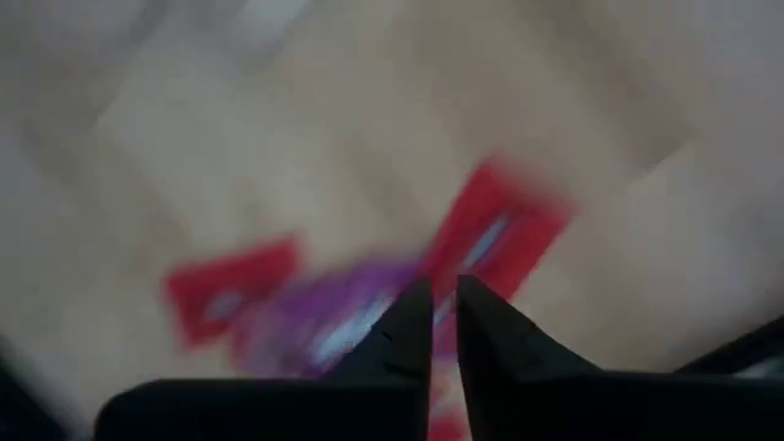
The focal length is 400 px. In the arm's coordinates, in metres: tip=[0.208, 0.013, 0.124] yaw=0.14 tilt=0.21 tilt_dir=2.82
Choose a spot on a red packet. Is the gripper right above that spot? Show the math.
Red packet: at (213, 288)
Where the gripper would land: (455, 195)
Offset right in the picture: about -0.167 m
Offset up in the picture: about -0.072 m
Picture right, in the arm's axes = (cos(yaw), sin(yaw)) = (cos(0.14), sin(0.14)) = (0.990, 0.140)
Picture up, in the arm's axes = (-sin(yaw), cos(yaw)) = (-0.140, 0.990)
Move = offset right * picture right + offset up * picture up = -0.167 * (0.990, 0.140) + (-0.072) * (-0.140, 0.990) = (-0.155, -0.095) m
Target = tip + move = (0.208, 0.013) + (-0.155, -0.095) = (0.053, -0.082) m
Length of the move = sqrt((-0.155)^2 + (-0.095)^2) = 0.182 m
Lined up (within 0.02 m)? 0.182 >= 0.02, so no
